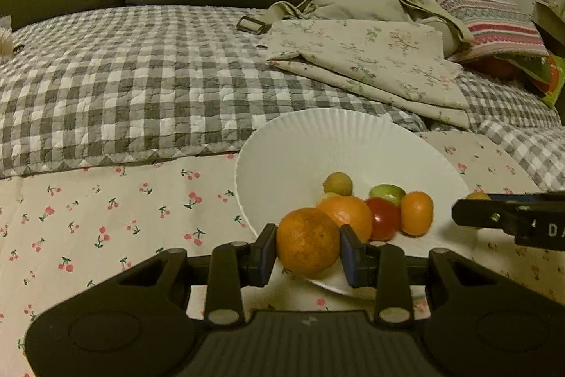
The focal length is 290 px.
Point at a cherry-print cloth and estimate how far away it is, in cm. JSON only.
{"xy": [74, 228], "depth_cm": 18.2}
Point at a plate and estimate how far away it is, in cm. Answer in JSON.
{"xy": [285, 161], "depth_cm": 26.2}
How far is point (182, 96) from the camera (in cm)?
27.3
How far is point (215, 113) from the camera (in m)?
0.278
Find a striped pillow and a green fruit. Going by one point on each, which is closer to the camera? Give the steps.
Striped pillow: at (504, 32), depth ≈ 46.6 cm
Green fruit: at (337, 182), depth ≈ 25.1 cm
Comparison: 25.1 < 46.6
Answer: green fruit
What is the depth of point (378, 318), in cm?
6.1
